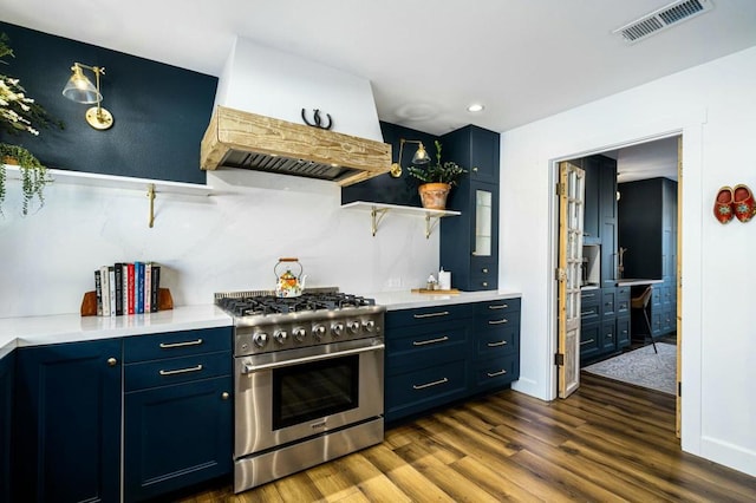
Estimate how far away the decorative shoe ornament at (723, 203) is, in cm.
227.0
